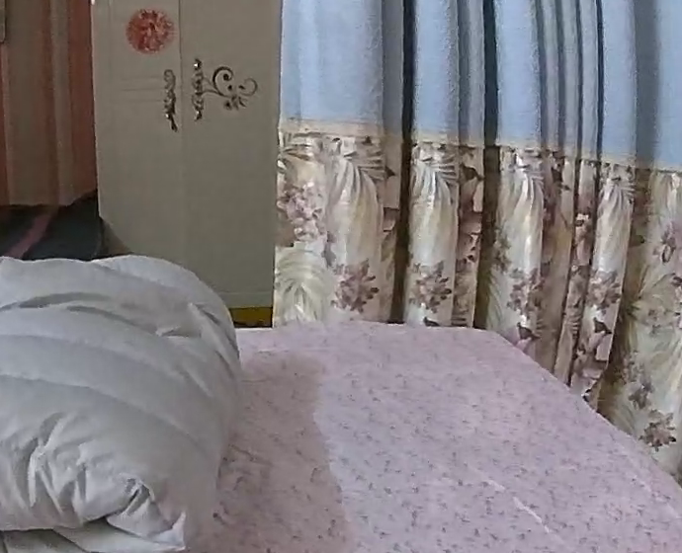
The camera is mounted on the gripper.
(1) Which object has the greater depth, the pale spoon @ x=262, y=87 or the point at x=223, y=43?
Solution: not found
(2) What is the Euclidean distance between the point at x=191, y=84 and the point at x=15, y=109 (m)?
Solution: 1.09 m
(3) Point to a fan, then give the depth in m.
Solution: no fan in this image
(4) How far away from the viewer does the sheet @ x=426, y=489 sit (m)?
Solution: 0.37 m
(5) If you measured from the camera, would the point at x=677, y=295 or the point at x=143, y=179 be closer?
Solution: the point at x=677, y=295
